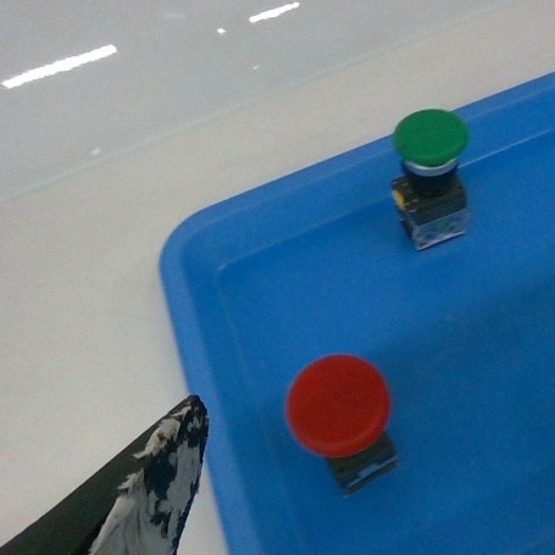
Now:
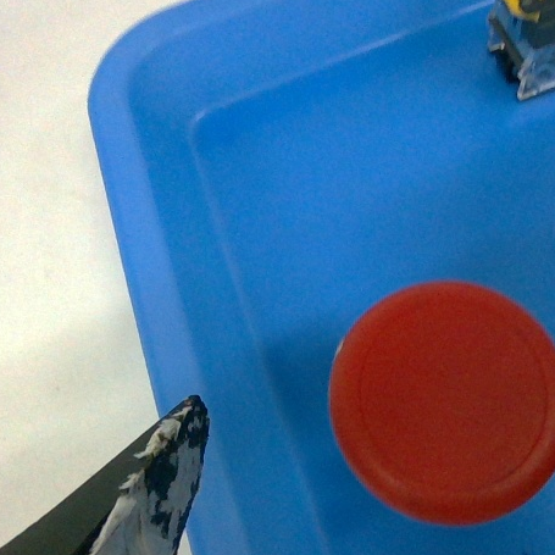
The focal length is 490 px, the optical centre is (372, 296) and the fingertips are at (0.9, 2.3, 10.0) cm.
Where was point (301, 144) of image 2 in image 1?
[284, 280]
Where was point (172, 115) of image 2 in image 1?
[206, 267]
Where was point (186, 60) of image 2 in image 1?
[215, 234]
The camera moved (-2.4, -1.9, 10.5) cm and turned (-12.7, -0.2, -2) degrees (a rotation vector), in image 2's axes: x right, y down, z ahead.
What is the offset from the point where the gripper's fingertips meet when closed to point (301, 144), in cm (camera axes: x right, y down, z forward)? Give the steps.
Same point in image 1: (284, 280)
Lens distortion: small
Without the rotation = (284, 280) rotated by (12.7, 0.2, 2) degrees = (285, 166)
Parallax in y = 166 - 144 = 22 px
Pixels from centre = 166 - 296 = -130 px
Depth = (focal length · move down - pixels from centre · move ahead) / parallax = (490 · (-1.9) - (-130) · 10.5) / 22 = (-931 - (-1365)) / 22 = 434 / 22 = 19.7 cm
Right of the camera = (x - centre x) · depth / focal length = (301 - 372) · 19.7 / 490 = -2.9 cm
Down from the camera = (y - centre y) · depth / focal length = (144 - 296) · 19.7 / 490 = -6.1 cm
From the fingertips = (right, down, depth) - fingertips = (-2.9, -6.1, 19.7) - (0.9, 2.3, 10.0) = (-3.8, -8.4, 9.7) cm
Is that point where the fingertips would close? no
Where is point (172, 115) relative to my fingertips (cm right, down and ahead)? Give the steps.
Same point in image 1: (206, 267)
Lens distortion: small
Without the rotation = (206, 267) rotated by (12.7, 0.2, 2) degrees = (204, 149)
Parallax in y = 149 - 115 = 34 px
Pixels from centre = 149 - 296 = -147 px
Depth = (focal length · move down - pixels from centre · move ahead) / parallax = (490 · (-1.9) - (-147) · 10.5) / 34 = (-931 - (-1543.5)) / 34 = 612.5 / 34 = 18.0 cm
Right of the camera = (x - centre x) · depth / focal length = (172 - 372) · 18.0 / 490 = -7.3 cm
Down from the camera = (y - centre y) · depth / focal length = (115 - 296) · 18.0 / 490 = -6.6 cm
From the fingertips = (right, down, depth) - fingertips = (-7.3, -6.6, 18.0) - (0.9, 2.3, 10.0) = (-8.2, -8.9, 8.0) cm
Is that point where the fingertips would close? no
